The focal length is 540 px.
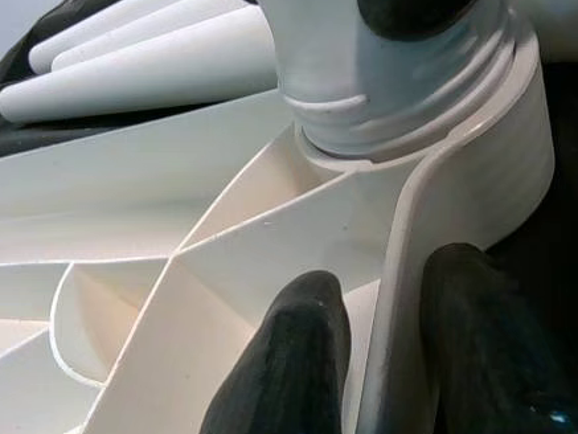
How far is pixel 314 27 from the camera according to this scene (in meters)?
0.10

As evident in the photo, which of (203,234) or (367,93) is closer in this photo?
(367,93)

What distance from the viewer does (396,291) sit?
87 mm

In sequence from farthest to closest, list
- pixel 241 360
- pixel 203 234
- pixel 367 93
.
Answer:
pixel 203 234 > pixel 367 93 > pixel 241 360

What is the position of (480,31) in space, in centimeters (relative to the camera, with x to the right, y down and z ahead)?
(3.5, -3.4, 9.7)

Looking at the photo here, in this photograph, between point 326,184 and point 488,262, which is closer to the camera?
point 488,262

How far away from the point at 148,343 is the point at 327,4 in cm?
8.7

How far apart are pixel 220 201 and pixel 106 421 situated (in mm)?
61

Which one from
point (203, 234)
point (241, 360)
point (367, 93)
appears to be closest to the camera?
point (241, 360)

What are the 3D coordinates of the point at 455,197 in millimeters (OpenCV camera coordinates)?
(33, -4, 104)

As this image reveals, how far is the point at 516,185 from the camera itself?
0.367ft

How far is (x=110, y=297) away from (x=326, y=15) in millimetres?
111

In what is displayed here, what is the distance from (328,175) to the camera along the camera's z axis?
125mm

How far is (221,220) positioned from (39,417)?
0.282 feet

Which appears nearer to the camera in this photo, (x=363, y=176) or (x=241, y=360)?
(x=241, y=360)

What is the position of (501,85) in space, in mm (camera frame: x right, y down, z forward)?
(42, -26, 103)

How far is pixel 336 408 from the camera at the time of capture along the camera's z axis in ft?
0.22

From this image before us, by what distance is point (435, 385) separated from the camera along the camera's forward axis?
90 mm

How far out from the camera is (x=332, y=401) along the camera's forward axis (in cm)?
6.6

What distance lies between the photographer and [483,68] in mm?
101

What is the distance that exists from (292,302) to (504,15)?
7.0 centimetres

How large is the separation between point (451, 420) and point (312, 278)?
0.099ft

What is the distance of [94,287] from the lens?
0.545ft
